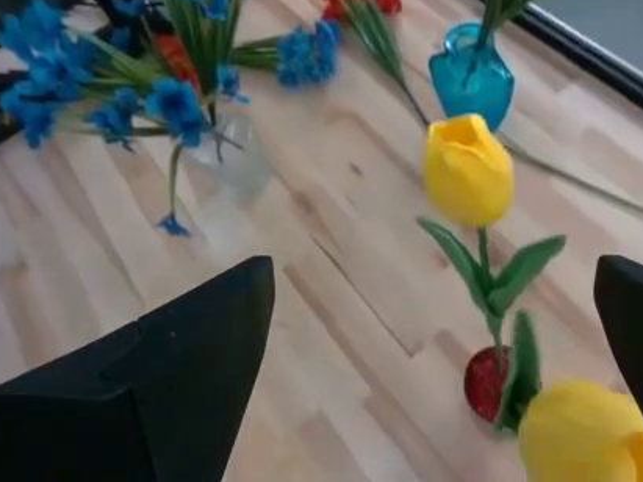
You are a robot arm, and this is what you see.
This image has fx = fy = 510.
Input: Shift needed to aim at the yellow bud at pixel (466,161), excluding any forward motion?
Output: 1.2 cm right, 0.6 cm up
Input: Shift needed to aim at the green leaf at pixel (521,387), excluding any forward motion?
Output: 4.1 cm right, 9.5 cm down
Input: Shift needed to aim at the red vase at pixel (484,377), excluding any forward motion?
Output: 4.3 cm right, 16.8 cm down
